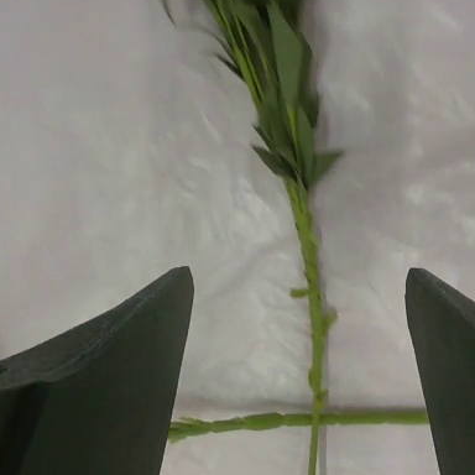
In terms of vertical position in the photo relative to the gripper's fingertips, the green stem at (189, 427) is further down.
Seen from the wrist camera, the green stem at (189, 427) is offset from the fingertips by 6.1 cm to the left.
